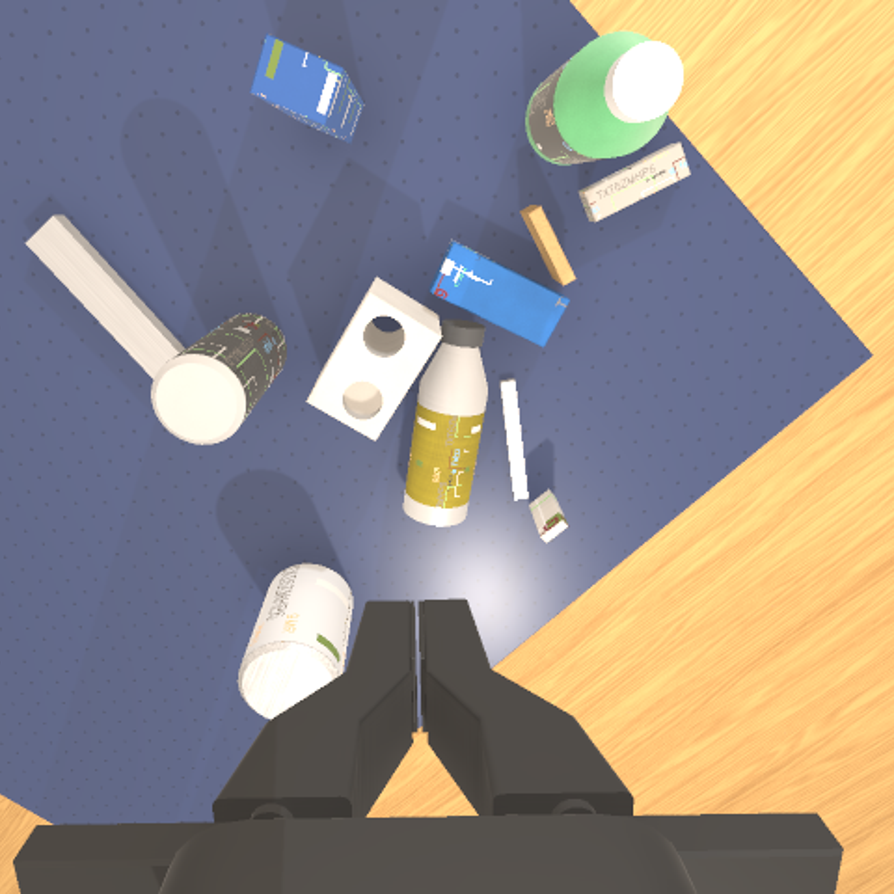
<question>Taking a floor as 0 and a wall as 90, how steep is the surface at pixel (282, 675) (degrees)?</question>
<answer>0</answer>
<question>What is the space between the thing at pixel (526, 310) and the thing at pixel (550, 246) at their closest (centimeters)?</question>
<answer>0.7</answer>
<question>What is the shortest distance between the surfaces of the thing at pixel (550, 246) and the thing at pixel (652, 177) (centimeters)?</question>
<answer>2.9</answer>
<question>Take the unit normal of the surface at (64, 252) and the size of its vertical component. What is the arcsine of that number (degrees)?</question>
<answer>90</answer>
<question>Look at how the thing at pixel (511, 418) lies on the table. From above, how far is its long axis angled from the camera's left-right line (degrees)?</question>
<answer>82</answer>
